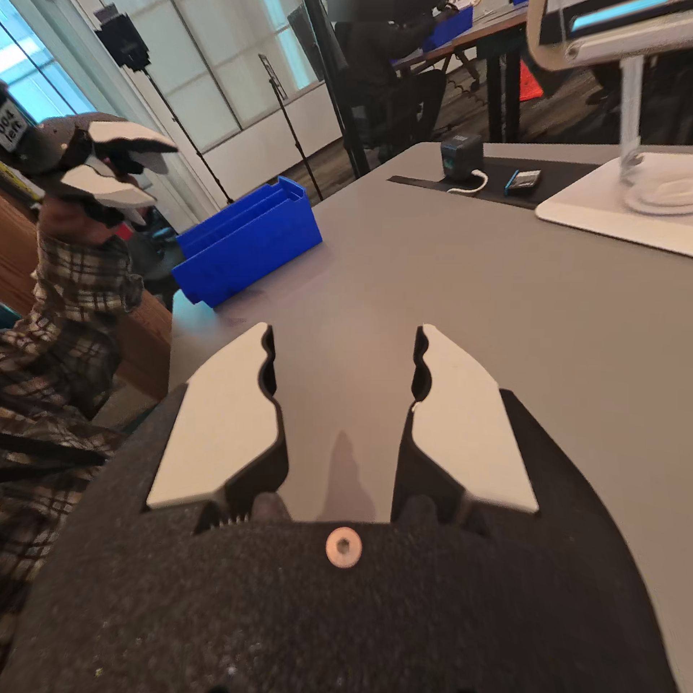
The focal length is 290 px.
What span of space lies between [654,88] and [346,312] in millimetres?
2613

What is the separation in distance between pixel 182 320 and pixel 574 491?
2.185 feet

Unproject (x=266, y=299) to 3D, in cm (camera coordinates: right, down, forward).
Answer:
(-14.3, -8.4, 52.1)

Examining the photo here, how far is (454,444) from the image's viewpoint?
0.236 feet

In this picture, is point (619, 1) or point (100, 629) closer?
point (100, 629)

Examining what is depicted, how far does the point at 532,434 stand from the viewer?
75 mm

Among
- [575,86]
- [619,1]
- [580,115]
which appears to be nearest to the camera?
[619,1]

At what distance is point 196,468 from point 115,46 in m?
3.812

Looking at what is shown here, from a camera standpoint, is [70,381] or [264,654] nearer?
[264,654]

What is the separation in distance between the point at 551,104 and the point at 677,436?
3557mm

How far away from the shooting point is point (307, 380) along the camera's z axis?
34.8 centimetres

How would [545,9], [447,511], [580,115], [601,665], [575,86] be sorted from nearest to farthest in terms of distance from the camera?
1. [601,665]
2. [447,511]
3. [545,9]
4. [580,115]
5. [575,86]

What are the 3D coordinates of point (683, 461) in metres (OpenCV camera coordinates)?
(0.205, 0.070, 0.177)

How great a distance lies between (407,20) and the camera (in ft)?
6.197

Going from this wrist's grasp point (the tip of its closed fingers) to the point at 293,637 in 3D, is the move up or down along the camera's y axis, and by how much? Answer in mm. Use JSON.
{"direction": "down", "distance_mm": 49}

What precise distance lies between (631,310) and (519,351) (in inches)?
3.82

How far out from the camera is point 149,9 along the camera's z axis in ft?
11.089

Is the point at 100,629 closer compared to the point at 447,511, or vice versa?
the point at 100,629

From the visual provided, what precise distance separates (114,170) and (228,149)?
491.4cm

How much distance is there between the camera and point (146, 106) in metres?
3.543

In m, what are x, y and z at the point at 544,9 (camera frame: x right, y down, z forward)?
(0.201, -0.342, 0.295)

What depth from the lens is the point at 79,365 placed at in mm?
436

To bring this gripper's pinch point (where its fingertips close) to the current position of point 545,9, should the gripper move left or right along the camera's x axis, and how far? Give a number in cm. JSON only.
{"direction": "right", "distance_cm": 20.1}

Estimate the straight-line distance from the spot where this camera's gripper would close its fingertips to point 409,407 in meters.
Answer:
0.154

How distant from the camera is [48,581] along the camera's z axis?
4.8cm

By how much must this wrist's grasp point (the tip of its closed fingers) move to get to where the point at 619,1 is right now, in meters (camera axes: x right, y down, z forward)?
(0.230, -0.282, 0.102)

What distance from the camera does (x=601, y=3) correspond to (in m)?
0.255
